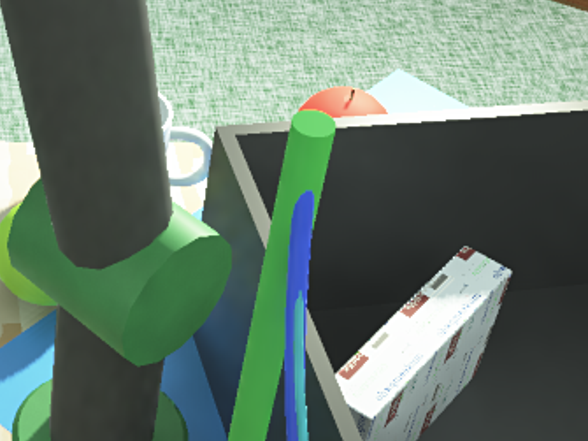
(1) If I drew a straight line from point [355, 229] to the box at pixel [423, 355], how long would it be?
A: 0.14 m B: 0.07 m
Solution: A
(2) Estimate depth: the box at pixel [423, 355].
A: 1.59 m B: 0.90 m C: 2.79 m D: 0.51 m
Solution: B
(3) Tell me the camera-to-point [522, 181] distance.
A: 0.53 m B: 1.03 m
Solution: B
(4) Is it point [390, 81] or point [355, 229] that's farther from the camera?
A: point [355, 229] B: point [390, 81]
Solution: B
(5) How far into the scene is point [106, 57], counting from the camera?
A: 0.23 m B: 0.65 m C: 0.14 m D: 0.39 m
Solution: B
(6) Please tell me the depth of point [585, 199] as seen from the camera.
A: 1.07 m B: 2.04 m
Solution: A
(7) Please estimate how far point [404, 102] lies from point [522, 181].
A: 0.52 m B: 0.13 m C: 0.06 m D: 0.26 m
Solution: D
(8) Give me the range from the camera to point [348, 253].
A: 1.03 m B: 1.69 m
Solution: A
